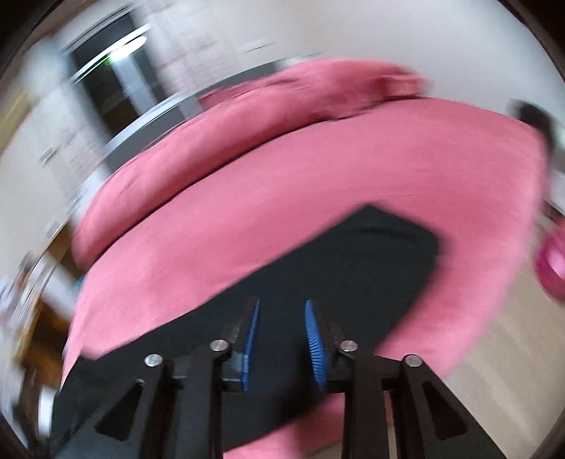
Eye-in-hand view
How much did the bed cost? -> Can't tell from the photo.
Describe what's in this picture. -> A robot gripper with two blue-edged fingers is in front of a pink bed with a dark piece of cloth lying on it and a rolled pink cover along its far side.
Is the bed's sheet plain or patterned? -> It looks plain, with no visible pattern.
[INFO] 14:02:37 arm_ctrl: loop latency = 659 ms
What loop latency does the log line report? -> The log reports a loop latency of 659 ms.
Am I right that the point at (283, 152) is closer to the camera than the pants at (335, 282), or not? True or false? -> False
